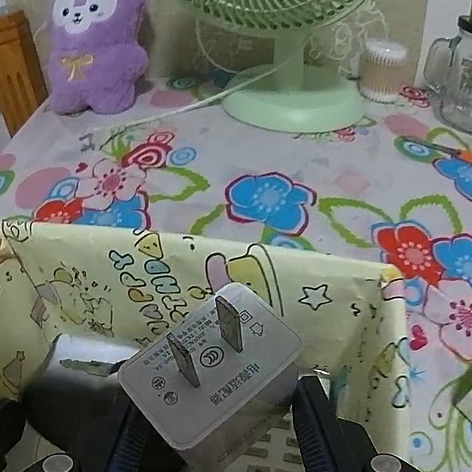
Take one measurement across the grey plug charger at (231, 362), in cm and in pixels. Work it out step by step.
Physical size ≈ 3.9 cm
Edges: (156, 433), (281, 317)
Size in the image = √((281 − 156)² + (433 − 317)²) = 171 px
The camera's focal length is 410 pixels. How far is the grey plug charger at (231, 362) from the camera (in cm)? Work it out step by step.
Depth = focal length × physical size ÷ size in the image = 410 × 3.9 ÷ 171 = 9.4 cm
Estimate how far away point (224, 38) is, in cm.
48.8
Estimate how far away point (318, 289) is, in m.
0.163
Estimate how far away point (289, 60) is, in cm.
40.2
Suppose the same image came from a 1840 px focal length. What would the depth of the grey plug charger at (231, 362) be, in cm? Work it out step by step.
Depth = focal length × physical size ÷ size in the image = 1840 × 3.9 ÷ 171 = 42.0 cm
